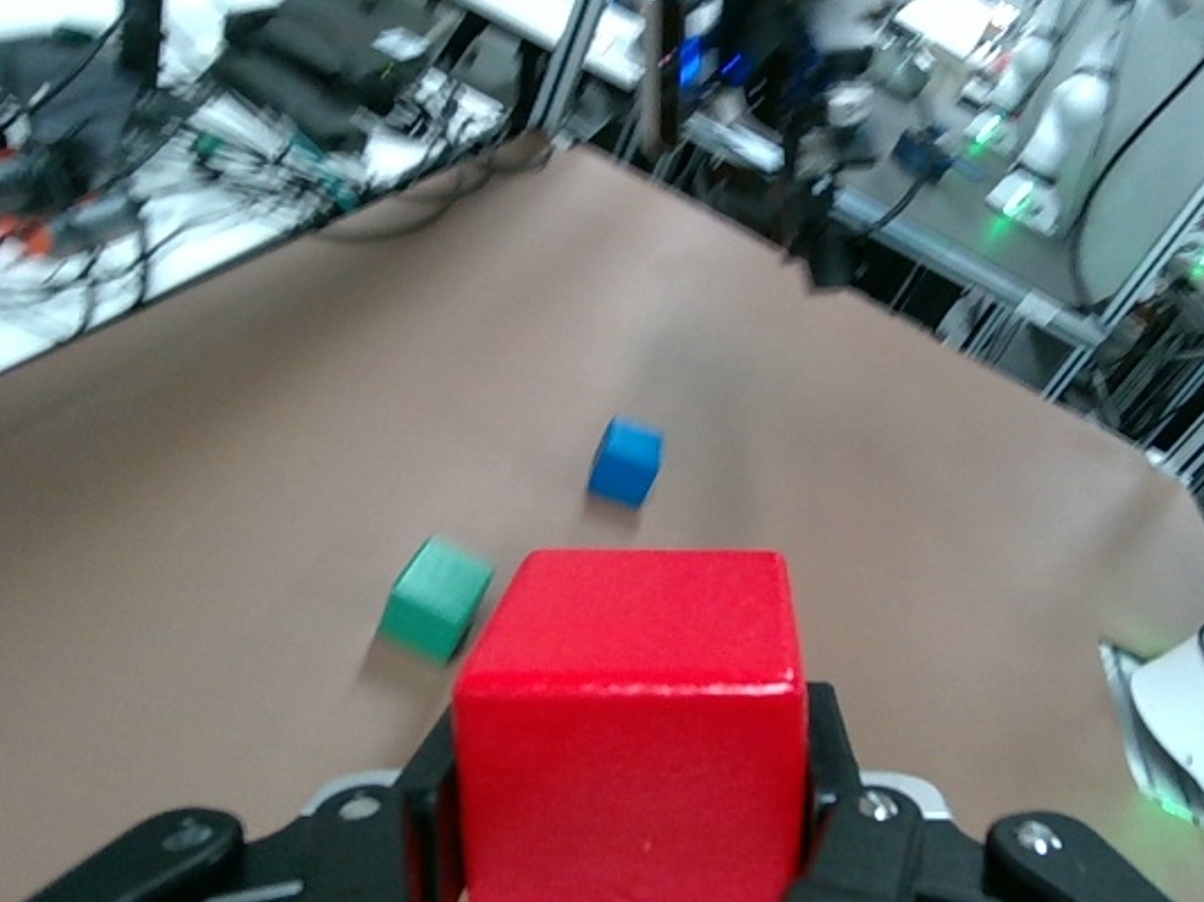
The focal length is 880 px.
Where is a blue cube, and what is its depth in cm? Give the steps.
Pixel: (630, 454)
Endpoints: (614, 499), (640, 427)
Apparent span = √((640 - 614)² + (499 - 427)²) = 77 px
True span ≈ 6.7 cm
Depth = focal length × true span / apparent span = 880 × 6.7 / 77 = 76.6 cm
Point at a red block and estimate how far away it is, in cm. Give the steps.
Pixel: (630, 697)
Endpoints: (456, 739), (806, 739)
Apparent span = 806 - 456 = 350 px
True span ≈ 4.8 cm
Depth = focal length × true span / apparent span = 880 × 4.8 / 350 = 12.1 cm
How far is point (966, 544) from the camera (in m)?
0.977
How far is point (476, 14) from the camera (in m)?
2.142
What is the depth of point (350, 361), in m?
0.770
